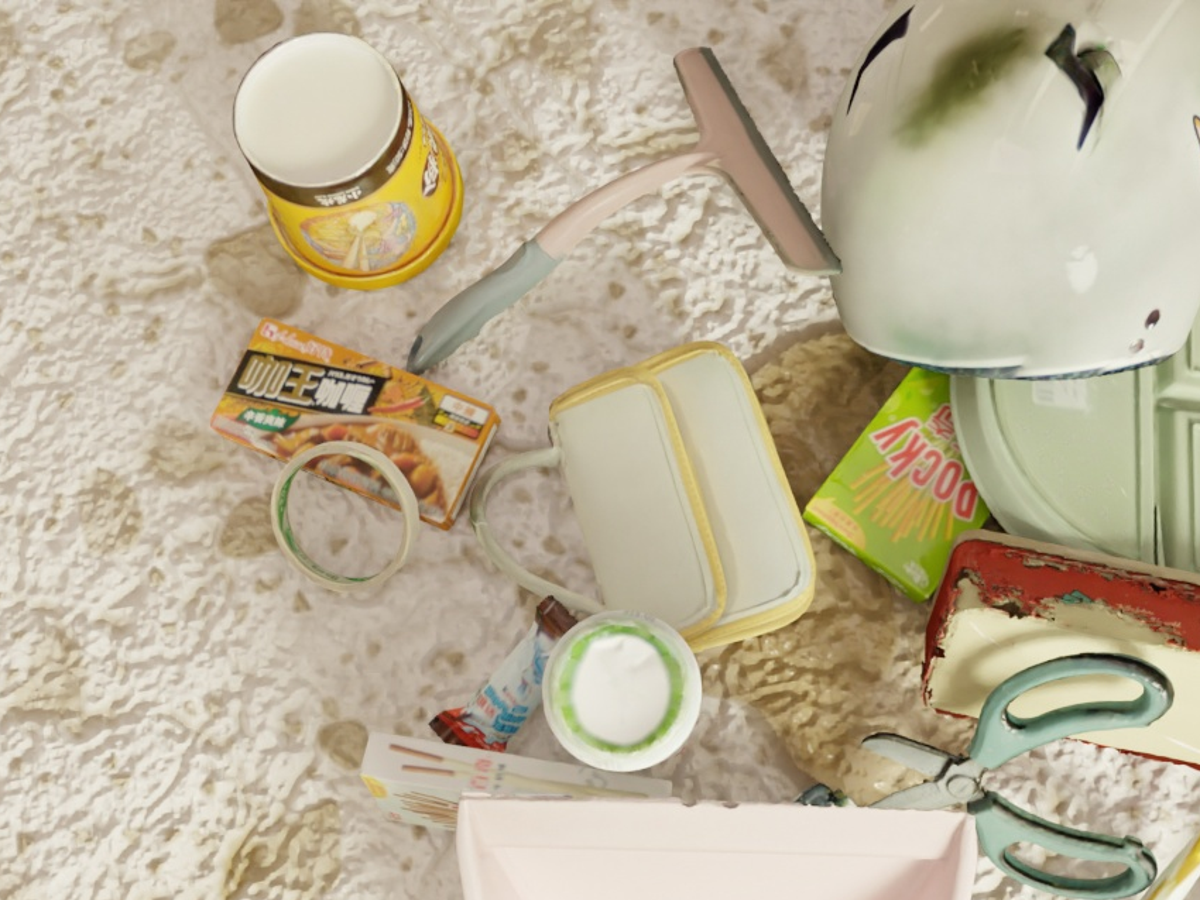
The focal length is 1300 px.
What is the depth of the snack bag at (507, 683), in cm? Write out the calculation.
Edge pixels: (569, 611), (447, 743)
Real span ≈ 9.9 cm
Span in the image = √((569 − 447)² + (743 − 611)²) = 180 px
Distance from the camera = focal length × real span / span in the image = 1300 × 9.9 / 180 = 71.5 cm
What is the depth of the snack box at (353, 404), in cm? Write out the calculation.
Edge pixels: (236, 370), (477, 472)
Real span ≈ 15.3 cm
Span in the image = √((477 − 236)² + (472 − 370)²) = 262 px
Distance from the camera = focal length × real span / span in the image = 1300 × 15.3 / 262 = 75.9 cm
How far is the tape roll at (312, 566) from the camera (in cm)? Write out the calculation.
Edge pixels: (270, 519), (421, 520)
Real span ≈ 8.5 cm
Span in the image = √((421 − 270)² + (520 − 519)²) = 151 px
Distance from the camera = focal length × real span / span in the image = 1300 × 8.5 / 151 = 73.2 cm
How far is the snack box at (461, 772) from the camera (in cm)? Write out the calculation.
Edge pixels: (366, 744), (671, 796)
Real span ≈ 16.2 cm
Span in the image = √((671 − 366)² + (796 − 744)²) = 309 px
Distance from the camera = focal length × real span / span in the image = 1300 × 16.2 / 309 = 68.2 cm
